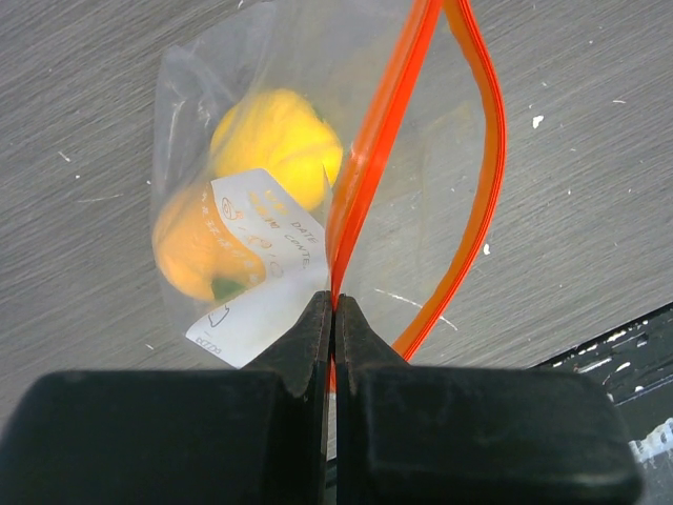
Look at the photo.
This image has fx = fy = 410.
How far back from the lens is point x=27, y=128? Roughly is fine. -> 31cm
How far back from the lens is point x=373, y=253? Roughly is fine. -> 34cm
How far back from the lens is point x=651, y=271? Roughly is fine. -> 34cm
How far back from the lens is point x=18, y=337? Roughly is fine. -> 35cm
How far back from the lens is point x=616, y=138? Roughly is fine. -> 32cm
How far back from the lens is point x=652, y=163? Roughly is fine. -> 33cm
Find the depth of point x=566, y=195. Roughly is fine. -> 33cm
